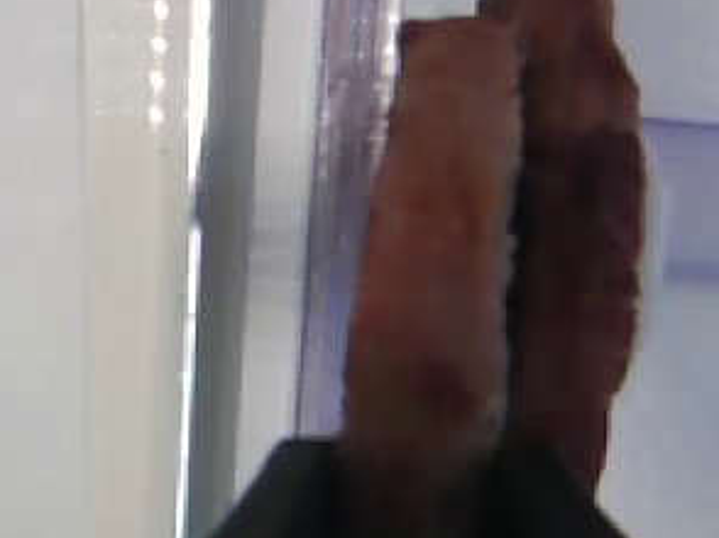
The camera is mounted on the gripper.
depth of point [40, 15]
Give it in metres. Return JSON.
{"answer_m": 0.226}
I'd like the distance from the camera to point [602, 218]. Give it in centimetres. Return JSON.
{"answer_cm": 14.2}
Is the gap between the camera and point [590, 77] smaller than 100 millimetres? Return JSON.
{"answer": false}
